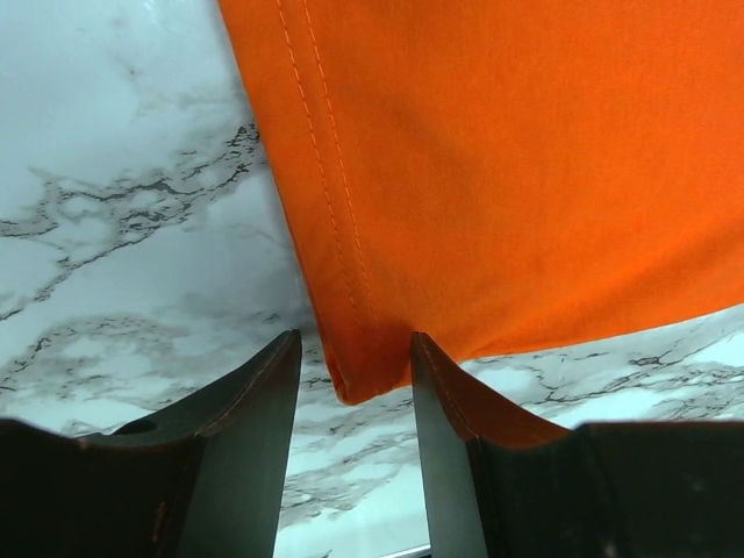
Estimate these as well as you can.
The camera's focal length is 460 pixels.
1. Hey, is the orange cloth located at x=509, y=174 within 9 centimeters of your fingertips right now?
yep
